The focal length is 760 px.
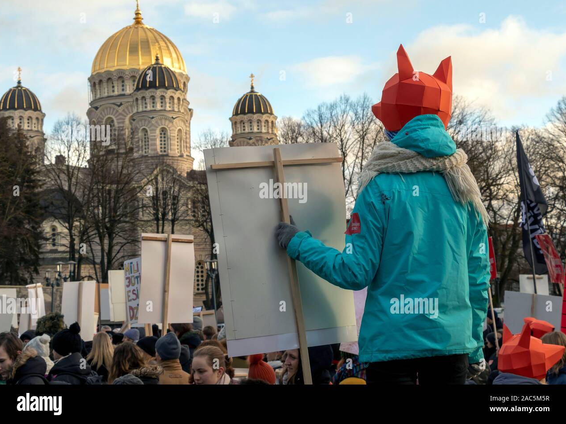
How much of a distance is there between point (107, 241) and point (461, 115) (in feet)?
94.0

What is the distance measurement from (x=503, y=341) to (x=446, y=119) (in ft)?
5.27

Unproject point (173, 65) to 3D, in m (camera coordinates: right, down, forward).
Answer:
(-11.33, -15.18, 79.13)

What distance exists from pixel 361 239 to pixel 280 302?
861mm

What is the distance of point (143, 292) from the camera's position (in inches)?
340

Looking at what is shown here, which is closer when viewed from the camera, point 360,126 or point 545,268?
point 545,268

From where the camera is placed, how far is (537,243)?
1245cm

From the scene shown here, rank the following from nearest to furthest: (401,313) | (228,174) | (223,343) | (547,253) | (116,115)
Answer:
(401,313), (228,174), (223,343), (547,253), (116,115)

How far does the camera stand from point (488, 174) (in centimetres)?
3775

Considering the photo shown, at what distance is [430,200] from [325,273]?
0.53 meters

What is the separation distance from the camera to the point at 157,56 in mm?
76879

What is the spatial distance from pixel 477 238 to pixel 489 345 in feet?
25.0

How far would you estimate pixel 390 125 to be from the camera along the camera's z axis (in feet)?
11.0

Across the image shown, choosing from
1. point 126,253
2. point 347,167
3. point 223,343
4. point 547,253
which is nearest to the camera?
point 223,343

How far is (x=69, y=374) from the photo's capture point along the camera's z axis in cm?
570

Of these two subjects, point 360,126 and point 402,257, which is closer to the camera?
point 402,257

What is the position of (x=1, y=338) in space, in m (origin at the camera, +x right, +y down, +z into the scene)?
(-2.03, 0.91, 5.48)

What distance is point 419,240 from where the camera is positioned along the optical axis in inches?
120

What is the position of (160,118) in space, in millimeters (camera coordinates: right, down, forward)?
(-11728, -8977, 73254)

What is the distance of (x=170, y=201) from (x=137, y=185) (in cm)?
407

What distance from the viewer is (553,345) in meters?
4.23

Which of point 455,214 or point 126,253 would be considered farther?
point 126,253

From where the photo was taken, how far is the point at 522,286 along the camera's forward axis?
47.8 feet
